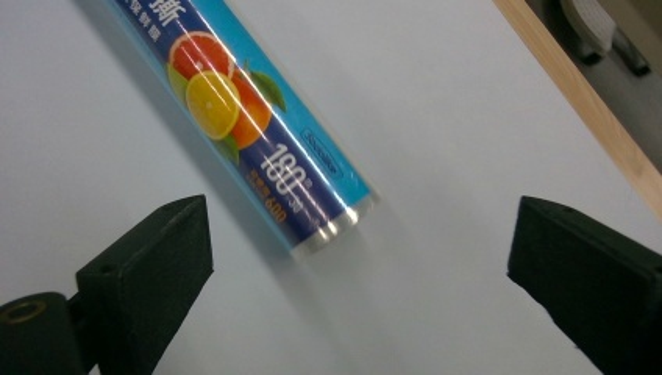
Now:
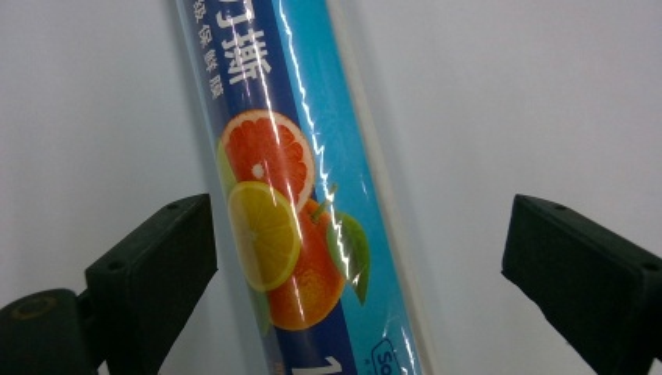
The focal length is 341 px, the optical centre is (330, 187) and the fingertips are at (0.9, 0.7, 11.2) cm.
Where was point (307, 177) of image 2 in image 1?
[229, 58]
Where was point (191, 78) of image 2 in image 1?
[126, 46]
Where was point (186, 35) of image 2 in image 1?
[118, 14]
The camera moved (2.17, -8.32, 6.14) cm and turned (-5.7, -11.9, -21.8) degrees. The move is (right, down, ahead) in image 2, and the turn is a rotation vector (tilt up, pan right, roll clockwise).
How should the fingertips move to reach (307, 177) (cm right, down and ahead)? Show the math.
Same point in image 1: (229, 58)
Lens distortion: small
Without the rotation = (229, 58) rotated by (5.7, 11.9, 21.8) degrees = (360, 6)
Disparity in y = 6 − 177 = -171 px
Pixels from centre = 6 − 187 = -181 px
Depth = (focal length × move down − pixels from centre × move ahead) ÷ disparity = (341 × (-8.32) − (-181) × 6.14) ÷ (-171) = (-2837.12 − (-1111.34)) ÷ (-171) = -1725.78 ÷ (-171) = 10.1 cm
Right of the camera = (x − centre x) × depth ÷ focal length = (307 − 330) × 10.1 ÷ 341 = -0.7 cm
Down from the camera = (y − centre y) × depth ÷ focal length = (177 − 187) × 10.1 ÷ 341 = -0.3 cm
From the fingertips = (right, down, depth) − fingertips = (-0.7, -0.3, 10.1) − (0.9, 0.7, 11.2) = (-1.6, -1.0, -1.1) cm
Between the fingers? maybe
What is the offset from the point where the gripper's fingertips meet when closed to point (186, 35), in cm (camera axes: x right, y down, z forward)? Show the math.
Same point in image 1: (118, 14)
Lens distortion: small
Without the rotation = (118, 14) rotated by (5.7, 11.9, 21.8) degrees = (275, -68)
Disparity in y = -68 − 35 = -103 px
Pixels from centre = -68 − 187 = -255 px
Depth = (focal length × move down − pixels from centre × move ahead) ÷ disparity = (341 × (-8.32) − (-255) × 6.14) ÷ (-103) = (-2837.12 − (-1565.7)) ÷ (-103) = -1271.42 ÷ (-103) = 12.3 cm
Right of the camera = (x − centre x) × depth ÷ focal length = (186 − 330) × 12.3 ÷ 341 = -5.2 cm
Down from the camera = (y − centre y) × depth ÷ focal length = (35 − 187) × 12.3 ÷ 341 = -5.5 cm
From the fingertips = (right, down, depth) − fingertips = (-5.2, -5.5, 12.3) − (0.9, 0.7, 11.2) = (-6.1, -6.2, 1.1) cm
Between the fingers? no
